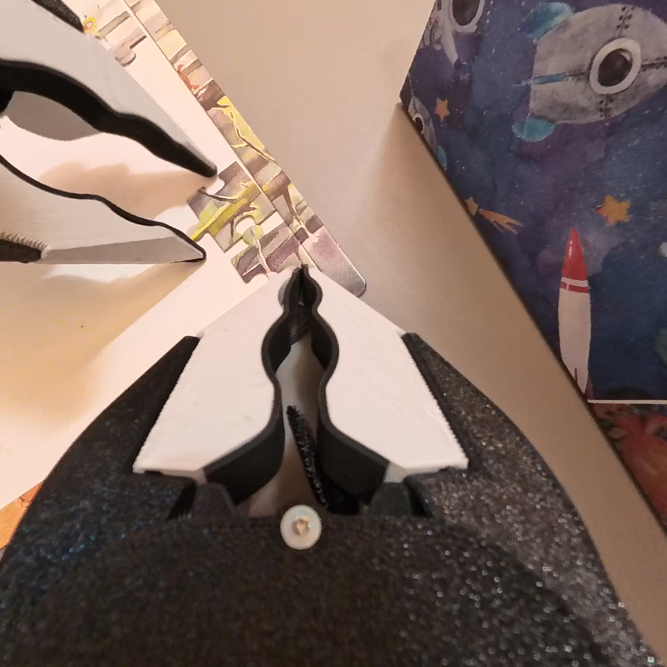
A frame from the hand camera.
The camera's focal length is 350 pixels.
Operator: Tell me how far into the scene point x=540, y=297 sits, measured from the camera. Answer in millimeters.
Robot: 138 millimeters
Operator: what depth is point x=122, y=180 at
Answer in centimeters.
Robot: 16.2 centimeters
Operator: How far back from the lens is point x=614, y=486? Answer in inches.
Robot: 5.6 inches
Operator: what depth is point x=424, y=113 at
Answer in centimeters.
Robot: 14.6 centimeters
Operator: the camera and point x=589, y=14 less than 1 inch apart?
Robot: No
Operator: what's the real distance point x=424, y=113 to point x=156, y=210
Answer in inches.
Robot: 5.2 inches
